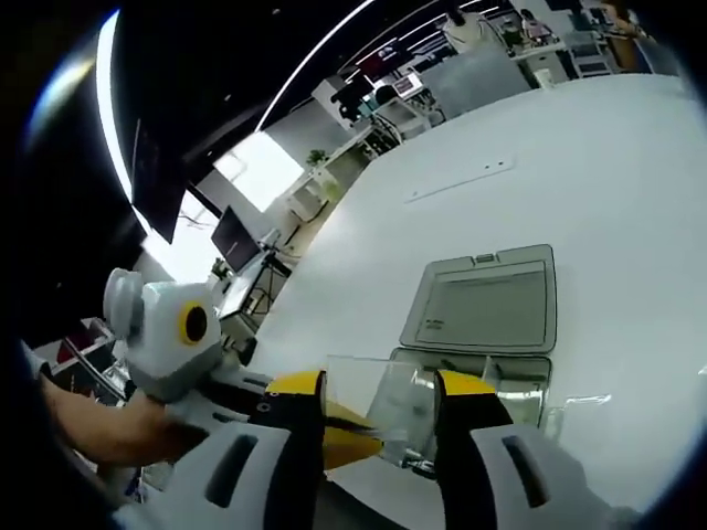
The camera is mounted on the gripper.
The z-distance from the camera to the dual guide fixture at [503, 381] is 7.0 inches.
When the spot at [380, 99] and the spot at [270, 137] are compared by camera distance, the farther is the spot at [270, 137].
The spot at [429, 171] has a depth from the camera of 24.0 inches.
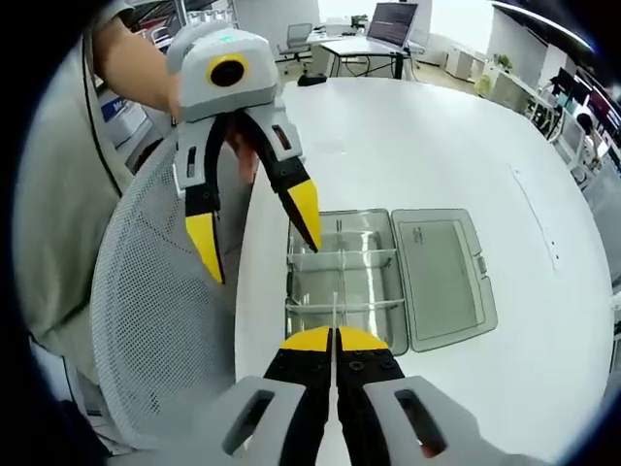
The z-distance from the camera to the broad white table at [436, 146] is 14.1 inches.
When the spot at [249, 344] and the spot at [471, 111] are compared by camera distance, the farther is the spot at [471, 111].
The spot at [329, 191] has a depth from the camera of 12.2 inches.
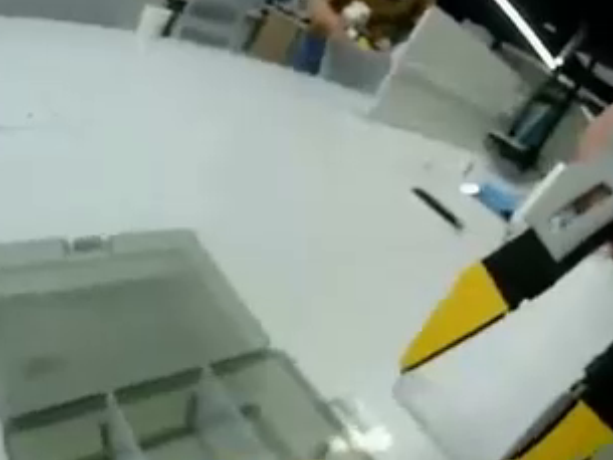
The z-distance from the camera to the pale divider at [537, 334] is 19.8 inches.
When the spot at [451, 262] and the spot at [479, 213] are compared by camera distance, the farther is the spot at [479, 213].
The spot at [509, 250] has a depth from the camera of 5.3 inches.
